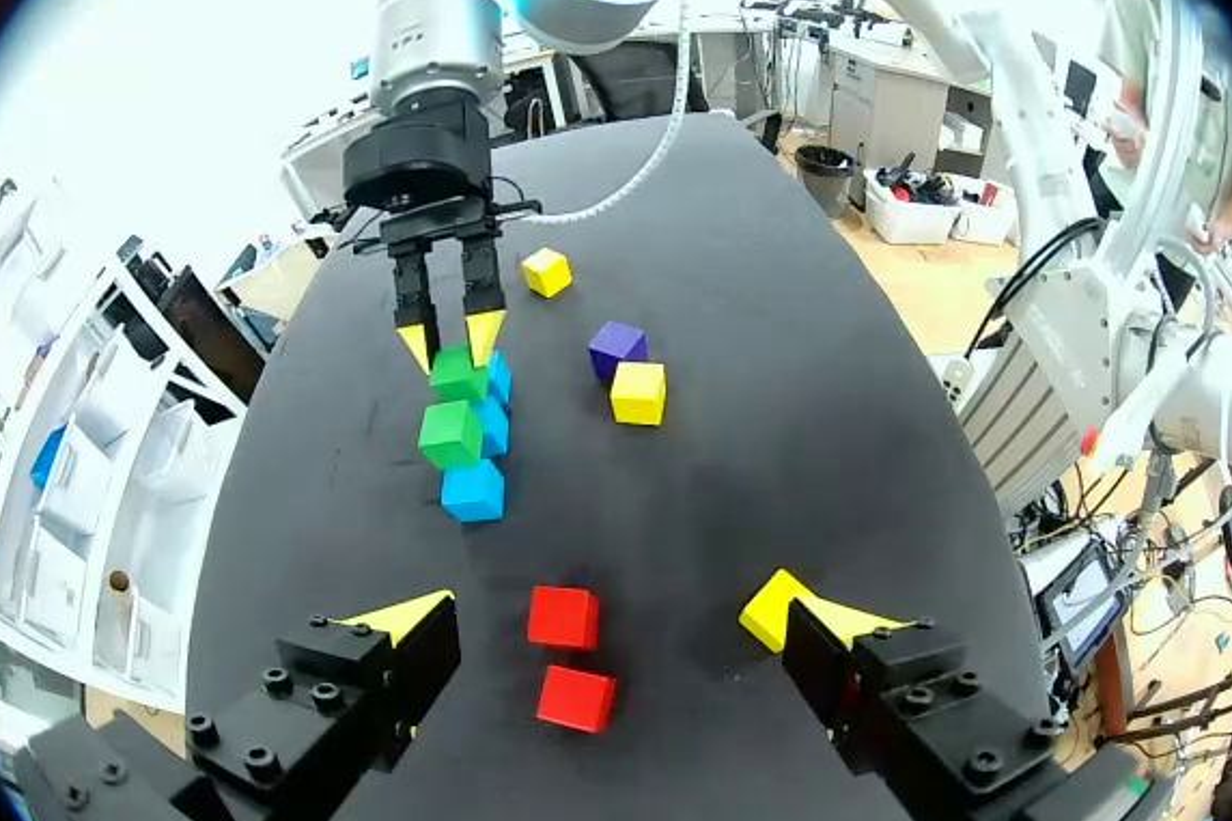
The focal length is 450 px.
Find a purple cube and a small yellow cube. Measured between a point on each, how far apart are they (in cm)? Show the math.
Purple cube: at (621, 343), depth ≈ 31.2 cm
Small yellow cube: at (638, 382), depth ≈ 29.2 cm
Difference across the image ≈ 3.2 cm
Depth difference = 31.2 - 29.2 = 2.0 cm
Distance = √(difference across the image² + depth difference²) = √(3.2² + 2.0²) = 3.8 cm
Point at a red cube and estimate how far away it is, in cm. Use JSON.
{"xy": [578, 699], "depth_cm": 19.2}
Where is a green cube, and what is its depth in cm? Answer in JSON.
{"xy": [453, 429], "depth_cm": 25.5}
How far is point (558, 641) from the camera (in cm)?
21.0
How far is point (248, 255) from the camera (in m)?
1.619
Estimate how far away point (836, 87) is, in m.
1.434
